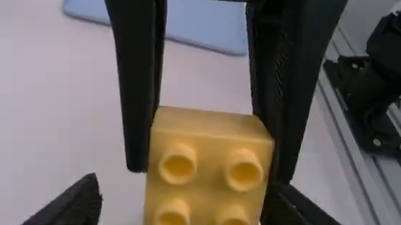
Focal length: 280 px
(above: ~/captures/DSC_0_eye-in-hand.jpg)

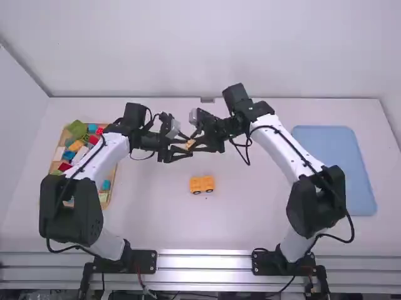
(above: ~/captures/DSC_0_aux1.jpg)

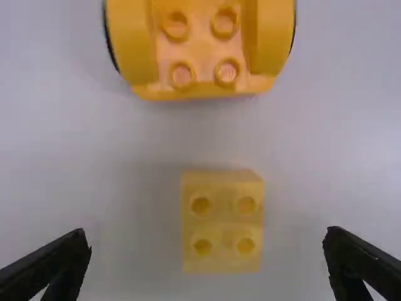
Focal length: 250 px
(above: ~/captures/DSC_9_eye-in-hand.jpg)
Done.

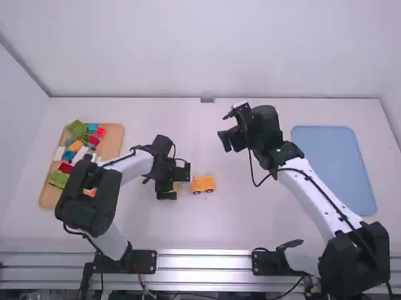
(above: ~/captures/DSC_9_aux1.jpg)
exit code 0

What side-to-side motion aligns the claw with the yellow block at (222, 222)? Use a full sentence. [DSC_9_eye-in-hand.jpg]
To line the gripper up with the yellow block at (222, 222), it needs to move 6 mm right.
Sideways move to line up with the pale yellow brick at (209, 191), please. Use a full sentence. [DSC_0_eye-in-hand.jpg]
The side offset from the fingertips to the pale yellow brick at (209, 191) works out to 8 mm right.
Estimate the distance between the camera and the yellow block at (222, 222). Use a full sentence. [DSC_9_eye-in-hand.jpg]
From where the picture was taken, the yellow block at (222, 222) is about 93 mm away.
